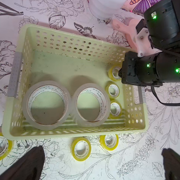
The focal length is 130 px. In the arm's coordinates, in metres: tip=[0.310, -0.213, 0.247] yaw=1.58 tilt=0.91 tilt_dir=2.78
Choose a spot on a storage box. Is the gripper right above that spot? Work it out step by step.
Storage box: pixel (17, 98)
Going straight down, the gripper lands at: (61, 141)
Error right in the picture: about -0.093 m
Error up in the picture: about 0.074 m
Picture right, in the arm's axes = (cos(yaw), sin(yaw)) = (cos(1.58), sin(1.58)) = (-0.009, 1.000)
Picture up, in the arm's axes = (-sin(yaw), cos(yaw)) = (-1.000, -0.009)
Move = error right * picture right + error up * picture up = -0.093 * (-0.009, 1.000) + 0.074 * (-1.000, -0.009) = (-0.073, -0.094) m
Target = tip + move = (0.310, -0.213) + (-0.073, -0.094) = (0.237, -0.307) m
Distance to move = sqrt((-0.073)^2 + (-0.094)^2) = 0.119 m
Lined up (within 0.02 m)? 0.119 >= 0.02, so no
